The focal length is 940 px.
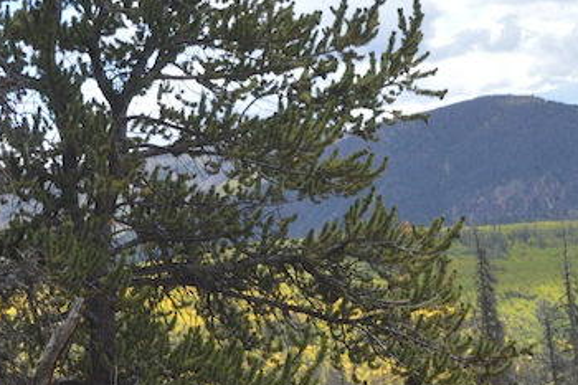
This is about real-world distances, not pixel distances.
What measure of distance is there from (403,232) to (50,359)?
4444 mm

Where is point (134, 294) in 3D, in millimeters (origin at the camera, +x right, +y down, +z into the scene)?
(-1618, 1077, 9801)

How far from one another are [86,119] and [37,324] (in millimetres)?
2443

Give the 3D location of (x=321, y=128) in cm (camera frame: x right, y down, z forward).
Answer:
(36, -70, 1039)

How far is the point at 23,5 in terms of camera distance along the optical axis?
34.7 feet

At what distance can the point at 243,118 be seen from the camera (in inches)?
441

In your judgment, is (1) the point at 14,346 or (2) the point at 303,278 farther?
(2) the point at 303,278

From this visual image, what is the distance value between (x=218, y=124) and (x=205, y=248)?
1.48 meters

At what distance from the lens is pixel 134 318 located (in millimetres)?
10384

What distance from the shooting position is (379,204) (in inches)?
416

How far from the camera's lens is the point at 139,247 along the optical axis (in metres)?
11.9

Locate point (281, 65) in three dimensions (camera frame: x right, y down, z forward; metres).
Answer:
(-0.09, -1.50, 11.30)

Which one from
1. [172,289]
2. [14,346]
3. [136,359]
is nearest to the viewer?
[14,346]

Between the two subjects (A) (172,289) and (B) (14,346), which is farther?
(A) (172,289)

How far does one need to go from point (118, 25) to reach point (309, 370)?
14.8ft

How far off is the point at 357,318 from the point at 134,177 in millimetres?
3101

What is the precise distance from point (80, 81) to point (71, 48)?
0.42m

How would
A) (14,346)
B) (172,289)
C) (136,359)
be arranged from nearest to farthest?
(14,346) < (136,359) < (172,289)

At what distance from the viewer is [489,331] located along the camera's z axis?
28.5 metres

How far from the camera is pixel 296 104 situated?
11023 millimetres

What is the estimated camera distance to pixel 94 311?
10592 millimetres

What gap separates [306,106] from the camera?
36.7ft
